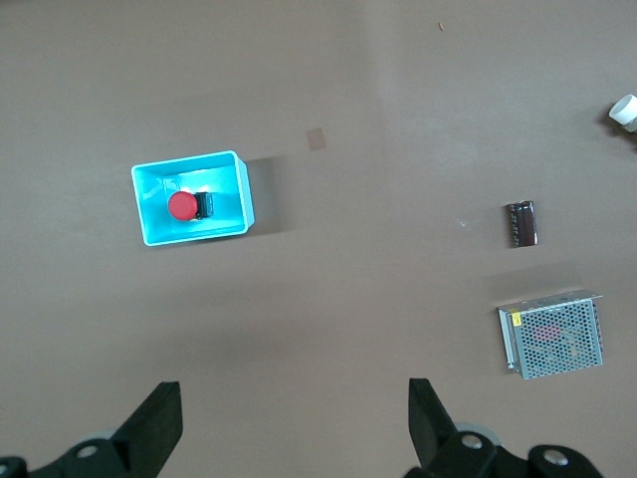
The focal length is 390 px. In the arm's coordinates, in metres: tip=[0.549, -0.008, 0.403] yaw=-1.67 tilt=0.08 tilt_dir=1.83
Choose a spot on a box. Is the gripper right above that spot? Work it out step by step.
Box: pixel (242, 189)
Where the gripper would land: (336, 252)
Error right in the picture ≈ -0.119 m
Error up in the picture ≈ 0.094 m
Picture right, in the arm's axes = (cos(yaw), sin(yaw)) = (cos(-1.67), sin(-1.67)) = (-0.099, -0.995)
Picture up, in the arm's axes = (-sin(yaw), cos(yaw)) = (0.995, -0.099)
Move = error right * picture right + error up * picture up = -0.119 * (-0.099, -0.995) + 0.094 * (0.995, -0.099) = (0.105, 0.109) m
Target = tip + move = (0.549, -0.008) + (0.105, 0.109) = (0.654, 0.101) m
Distance to move = sqrt(0.105^2 + 0.109^2) = 0.151 m
Lined up (within 0.02 m)? 0.151 >= 0.02, so no
